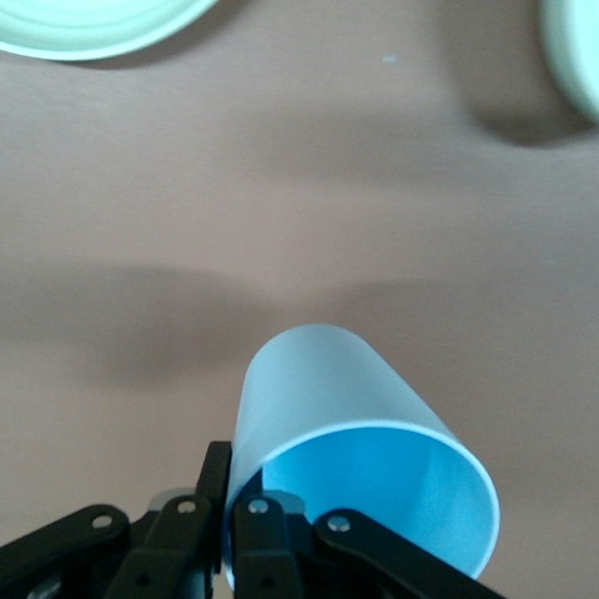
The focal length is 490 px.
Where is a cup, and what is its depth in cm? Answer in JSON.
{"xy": [353, 456], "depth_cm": 18.8}
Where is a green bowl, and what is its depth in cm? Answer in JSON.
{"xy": [54, 30], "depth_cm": 21.0}
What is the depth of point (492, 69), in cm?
22.7
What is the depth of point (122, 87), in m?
0.23
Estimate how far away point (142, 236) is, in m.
0.26
